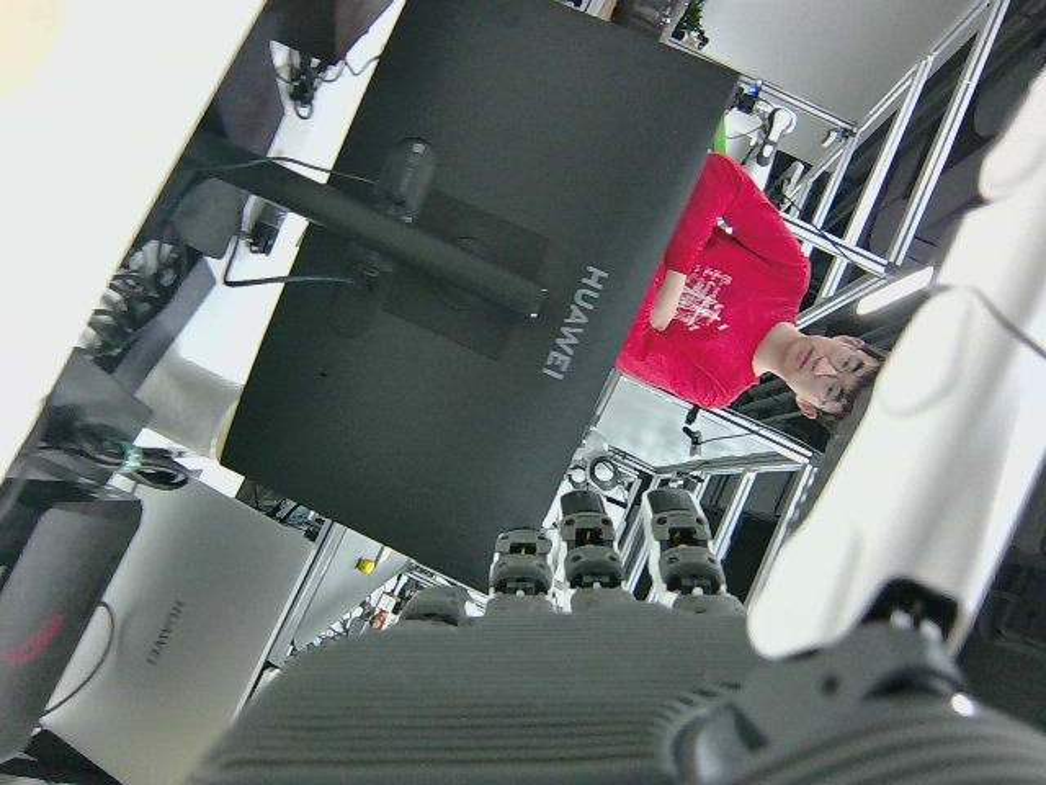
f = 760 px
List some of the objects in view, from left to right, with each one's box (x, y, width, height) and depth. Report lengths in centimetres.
black computer monitor: [0, 458, 141, 304]; 63.4 cm
black cable: [51, 422, 139, 69]; 60.4 cm
black monitor arm: [185, 131, 361, 186]; 60.8 cm
black computer monitor: [222, 0, 515, 589]; 69.9 cm

